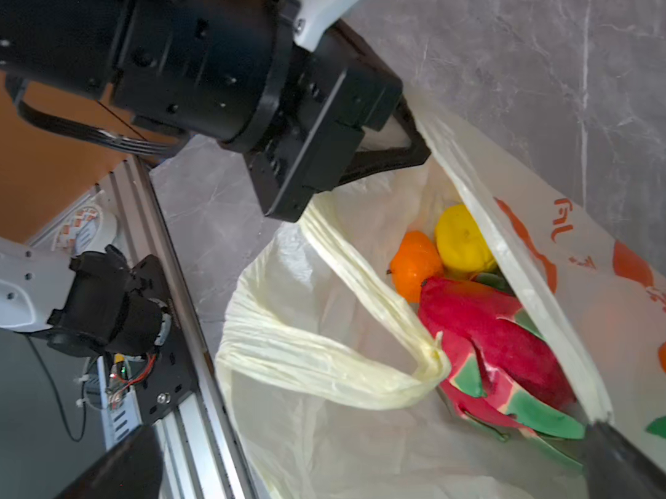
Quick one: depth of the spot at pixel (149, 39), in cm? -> That's 13.1 cm.
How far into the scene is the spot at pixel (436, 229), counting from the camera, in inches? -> 14.6 in from the camera.
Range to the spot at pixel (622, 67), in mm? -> About 410 mm.
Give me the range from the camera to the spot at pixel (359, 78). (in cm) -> I'd say 13.6 cm.
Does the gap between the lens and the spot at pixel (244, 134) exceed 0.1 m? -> Yes.
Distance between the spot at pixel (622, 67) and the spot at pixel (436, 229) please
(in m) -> I get 0.284 m.
